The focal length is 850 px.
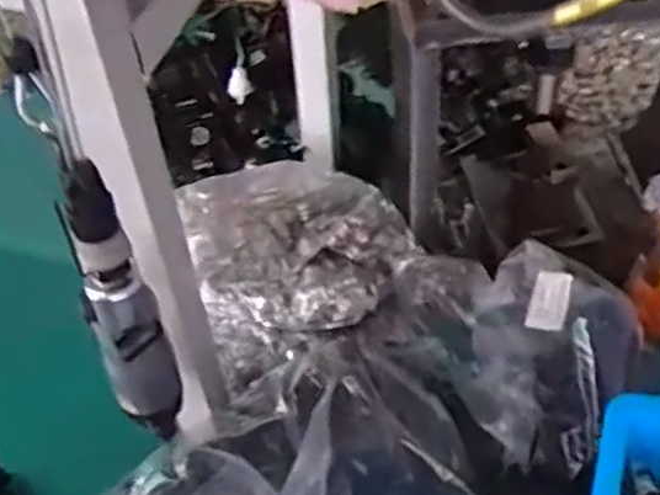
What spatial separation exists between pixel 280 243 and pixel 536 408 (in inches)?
9.15

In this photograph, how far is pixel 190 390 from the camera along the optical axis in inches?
23.40

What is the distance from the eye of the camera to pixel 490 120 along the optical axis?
82.2cm

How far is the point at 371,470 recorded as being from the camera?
1.976ft

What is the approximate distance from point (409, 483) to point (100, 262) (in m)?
0.29

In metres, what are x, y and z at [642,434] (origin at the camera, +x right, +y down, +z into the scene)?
(0.184, 0.110, 0.493)

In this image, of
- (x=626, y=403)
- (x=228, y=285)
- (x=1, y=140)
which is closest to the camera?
(x=626, y=403)

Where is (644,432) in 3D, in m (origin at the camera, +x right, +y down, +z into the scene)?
(0.185, 0.109, 0.493)

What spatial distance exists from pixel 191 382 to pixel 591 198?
464 millimetres

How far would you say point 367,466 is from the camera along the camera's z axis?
602mm

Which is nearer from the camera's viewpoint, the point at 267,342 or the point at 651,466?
the point at 651,466

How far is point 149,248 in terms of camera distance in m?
0.49

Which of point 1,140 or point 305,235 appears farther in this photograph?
point 1,140

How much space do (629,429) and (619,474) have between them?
0.03 m

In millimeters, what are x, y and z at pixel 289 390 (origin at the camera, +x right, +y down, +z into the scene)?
(-28, 101, 596)

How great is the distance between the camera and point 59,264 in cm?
85.4

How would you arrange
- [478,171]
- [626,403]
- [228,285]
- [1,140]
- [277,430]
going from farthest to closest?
[1,140], [478,171], [228,285], [277,430], [626,403]

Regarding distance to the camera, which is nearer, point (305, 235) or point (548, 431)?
point (548, 431)

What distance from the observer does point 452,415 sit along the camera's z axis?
0.65 metres

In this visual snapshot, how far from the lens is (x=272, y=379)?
1.991 feet

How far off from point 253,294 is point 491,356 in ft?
0.64

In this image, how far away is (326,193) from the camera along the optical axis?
2.304 feet

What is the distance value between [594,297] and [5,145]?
2.978 feet
